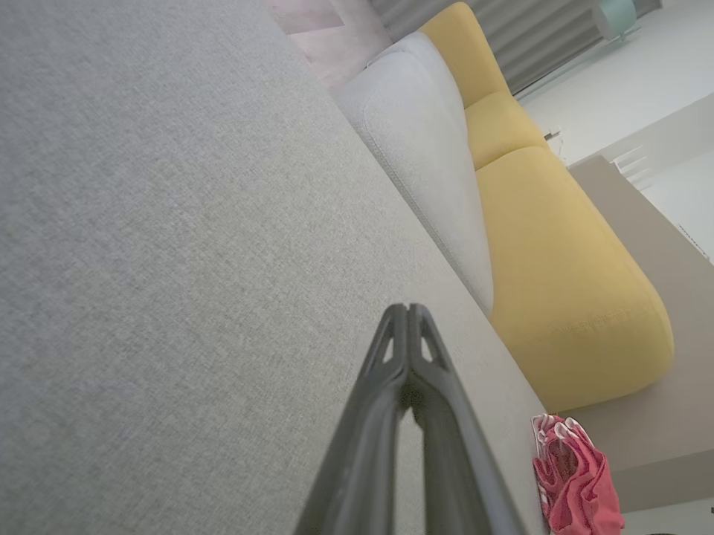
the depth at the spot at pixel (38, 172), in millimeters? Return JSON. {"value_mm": 158}
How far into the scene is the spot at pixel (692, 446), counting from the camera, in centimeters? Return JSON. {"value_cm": 66.2}
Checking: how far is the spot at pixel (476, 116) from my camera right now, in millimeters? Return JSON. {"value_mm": 2298}
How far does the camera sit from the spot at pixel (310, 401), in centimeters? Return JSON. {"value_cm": 21.3}
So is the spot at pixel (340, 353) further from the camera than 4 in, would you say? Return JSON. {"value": true}
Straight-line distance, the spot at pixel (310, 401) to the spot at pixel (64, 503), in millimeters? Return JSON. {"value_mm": 112}
